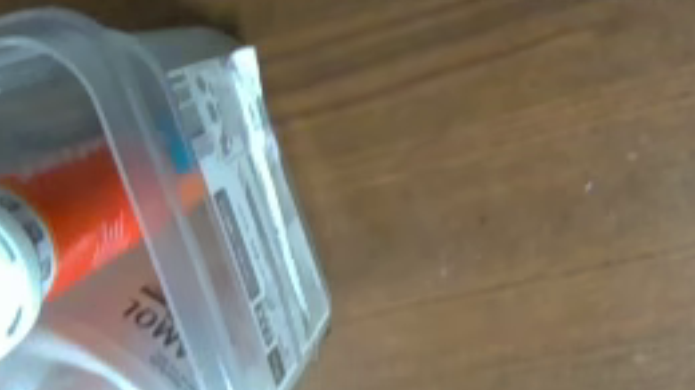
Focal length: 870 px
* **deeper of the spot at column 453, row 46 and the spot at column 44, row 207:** spot at column 453, row 46
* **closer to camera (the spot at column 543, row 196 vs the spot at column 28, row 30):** spot at column 28, row 30
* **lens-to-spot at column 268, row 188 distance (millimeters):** 271
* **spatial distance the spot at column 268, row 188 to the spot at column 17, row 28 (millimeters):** 96
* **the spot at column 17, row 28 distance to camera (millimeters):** 194
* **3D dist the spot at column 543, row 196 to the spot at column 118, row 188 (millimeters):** 135
